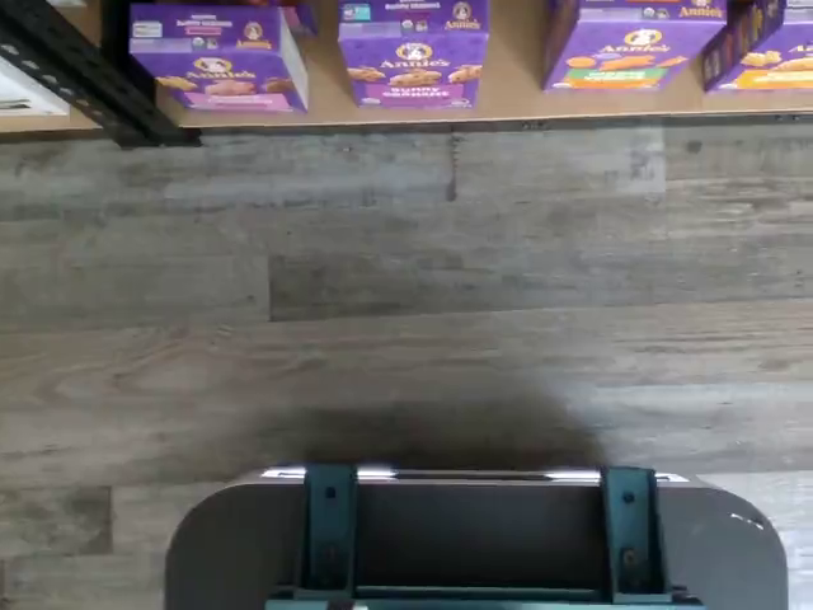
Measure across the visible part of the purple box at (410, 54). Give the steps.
Physical span ~ 13.8 cm
Endpoints: (343, 54), (485, 54)
Span in the image = 485 - 343 = 142 px
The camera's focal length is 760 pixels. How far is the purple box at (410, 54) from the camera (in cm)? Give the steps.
Distance from the camera = focal length * physical span / span in the image = 760 * 13.8 / 142 = 73.9 cm
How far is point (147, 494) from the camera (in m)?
0.954
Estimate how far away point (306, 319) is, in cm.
96.2
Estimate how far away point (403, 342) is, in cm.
95.8
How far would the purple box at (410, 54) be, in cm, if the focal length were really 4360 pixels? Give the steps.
Distance from the camera = focal length * physical span / span in the image = 4360 * 13.8 / 142 = 423.7 cm
